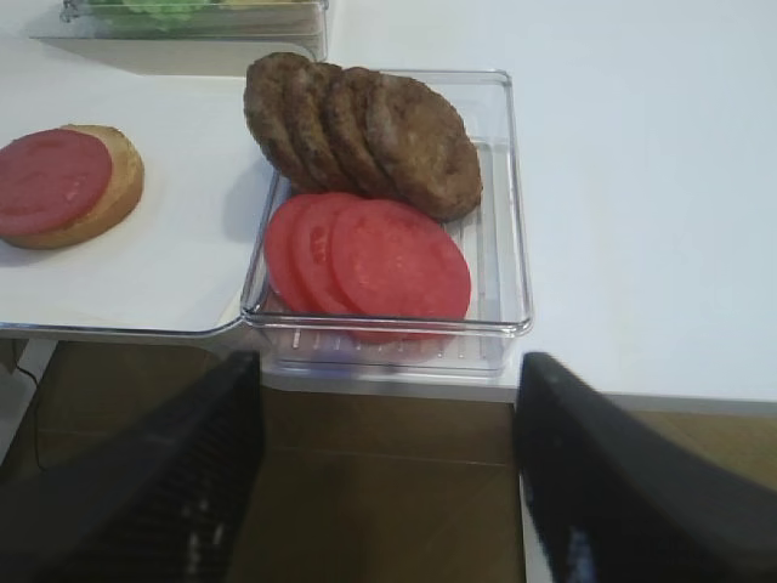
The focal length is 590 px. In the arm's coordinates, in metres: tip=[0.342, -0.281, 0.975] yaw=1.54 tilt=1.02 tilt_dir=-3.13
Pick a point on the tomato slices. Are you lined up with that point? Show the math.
Tomato slices: at (370, 258)
Going straight down, the gripper lands at: (409, 559)
Offset right in the image ≈ -0.017 m
Offset up in the image ≈ 0.132 m
Image right, in the arm's axes = (cos(yaw), sin(yaw)) = (cos(1.54), sin(1.54)) = (0.031, 1.000)
Image up, in the arm's axes = (-sin(yaw), cos(yaw)) = (-1.000, 0.031)
Move = offset right × image right + offset up × image up = -0.017 × (0.031, 1.000) + 0.132 × (-1.000, 0.031) = (-0.133, -0.013) m
Goal = tip + move = (0.342, -0.281) + (-0.133, -0.013) = (0.209, -0.294) m
Distance to move = √((-0.133)² + (-0.013)²) = 0.134 m
Lined up (within 0.02 m)? 0.134 ≥ 0.02, so no
